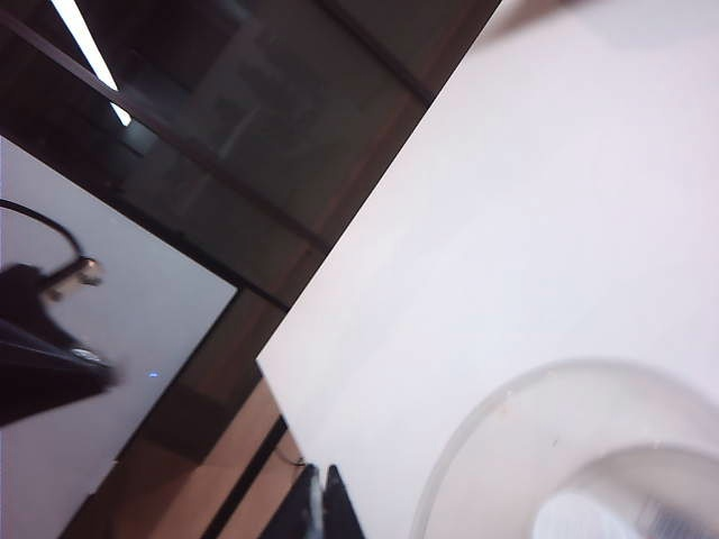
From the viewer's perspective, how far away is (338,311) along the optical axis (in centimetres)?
64.6

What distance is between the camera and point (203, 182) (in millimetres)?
2240

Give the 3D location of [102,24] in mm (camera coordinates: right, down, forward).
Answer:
(-1051, -974, 2046)

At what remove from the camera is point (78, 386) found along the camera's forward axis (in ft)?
0.731

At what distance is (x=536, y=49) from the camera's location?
622 mm

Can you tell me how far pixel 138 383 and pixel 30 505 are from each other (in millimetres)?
350

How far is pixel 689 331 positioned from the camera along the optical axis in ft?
0.893

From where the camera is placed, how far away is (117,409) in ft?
4.064

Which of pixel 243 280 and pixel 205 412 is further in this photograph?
pixel 205 412

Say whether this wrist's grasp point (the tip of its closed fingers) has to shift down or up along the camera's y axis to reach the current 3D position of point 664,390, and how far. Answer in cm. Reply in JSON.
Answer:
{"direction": "down", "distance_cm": 2.6}

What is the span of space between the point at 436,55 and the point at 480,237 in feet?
7.779

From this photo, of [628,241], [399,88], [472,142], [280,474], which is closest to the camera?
[628,241]

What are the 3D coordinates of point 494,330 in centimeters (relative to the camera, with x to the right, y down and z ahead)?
(9.9, 4.8, 39.3)

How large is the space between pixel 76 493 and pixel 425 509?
1.183 meters

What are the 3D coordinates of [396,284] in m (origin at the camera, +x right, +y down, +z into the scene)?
(0.033, 0.019, 0.566)

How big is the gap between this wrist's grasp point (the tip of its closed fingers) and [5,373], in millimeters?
189

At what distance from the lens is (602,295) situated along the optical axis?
0.331 m

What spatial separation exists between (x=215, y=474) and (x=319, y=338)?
5.415 ft

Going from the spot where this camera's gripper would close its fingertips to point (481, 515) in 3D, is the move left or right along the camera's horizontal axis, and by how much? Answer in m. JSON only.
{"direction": "right", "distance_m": 0.078}

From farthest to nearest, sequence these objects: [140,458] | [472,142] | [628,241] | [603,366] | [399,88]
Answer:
[399,88]
[140,458]
[472,142]
[628,241]
[603,366]

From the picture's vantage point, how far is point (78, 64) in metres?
2.006

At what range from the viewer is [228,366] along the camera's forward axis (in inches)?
89.87

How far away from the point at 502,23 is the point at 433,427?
0.644m

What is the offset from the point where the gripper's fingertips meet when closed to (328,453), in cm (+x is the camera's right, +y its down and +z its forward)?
(-2.6, 13.6, 38.2)

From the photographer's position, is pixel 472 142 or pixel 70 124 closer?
pixel 472 142

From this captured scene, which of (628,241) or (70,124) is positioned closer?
(628,241)

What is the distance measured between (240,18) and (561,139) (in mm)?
2138
